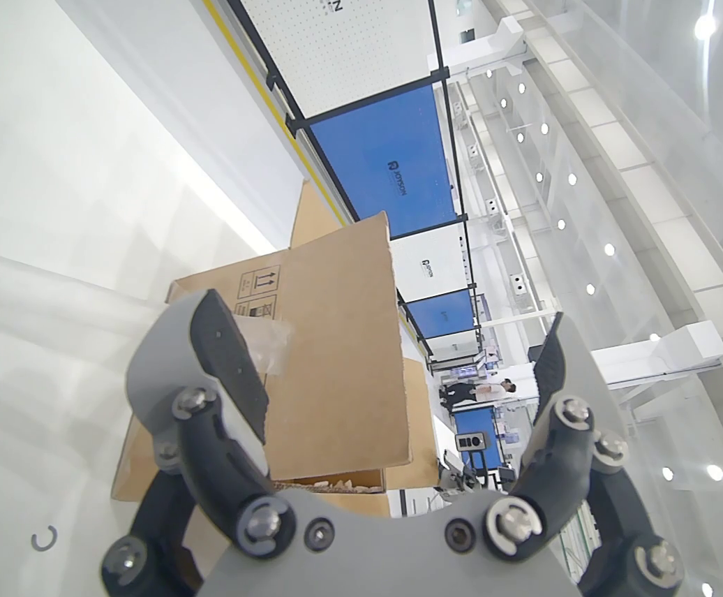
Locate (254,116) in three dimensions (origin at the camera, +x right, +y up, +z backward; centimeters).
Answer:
(-62.2, 105.2, -196.0)

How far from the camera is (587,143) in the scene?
547.5 centimetres

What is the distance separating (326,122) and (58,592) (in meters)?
2.645

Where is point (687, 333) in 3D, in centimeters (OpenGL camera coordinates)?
(401.8, -43.6, -362.5)

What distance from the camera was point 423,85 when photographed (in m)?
2.197

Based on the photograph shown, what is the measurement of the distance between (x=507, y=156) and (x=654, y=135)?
3.144 m

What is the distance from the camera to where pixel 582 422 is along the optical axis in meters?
0.074

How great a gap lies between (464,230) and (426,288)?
1.072m

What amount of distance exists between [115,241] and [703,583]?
760.5 centimetres

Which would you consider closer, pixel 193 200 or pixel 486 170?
pixel 193 200

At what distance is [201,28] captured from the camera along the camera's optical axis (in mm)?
1617

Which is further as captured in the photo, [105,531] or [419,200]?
[419,200]

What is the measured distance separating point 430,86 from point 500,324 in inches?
193.52

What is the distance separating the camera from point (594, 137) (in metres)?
5.021

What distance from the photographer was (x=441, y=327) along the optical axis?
5034 mm

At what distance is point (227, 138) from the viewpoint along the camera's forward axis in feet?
5.497

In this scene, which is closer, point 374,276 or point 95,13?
point 374,276

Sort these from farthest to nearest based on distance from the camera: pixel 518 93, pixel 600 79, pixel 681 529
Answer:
pixel 518 93 > pixel 600 79 > pixel 681 529

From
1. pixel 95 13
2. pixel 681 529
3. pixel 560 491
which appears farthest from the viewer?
pixel 681 529

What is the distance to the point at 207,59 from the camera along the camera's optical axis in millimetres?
1624

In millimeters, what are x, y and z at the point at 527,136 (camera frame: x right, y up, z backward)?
(3647, 3581, -6988)

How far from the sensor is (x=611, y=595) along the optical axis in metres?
0.054

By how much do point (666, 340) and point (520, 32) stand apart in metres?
5.781
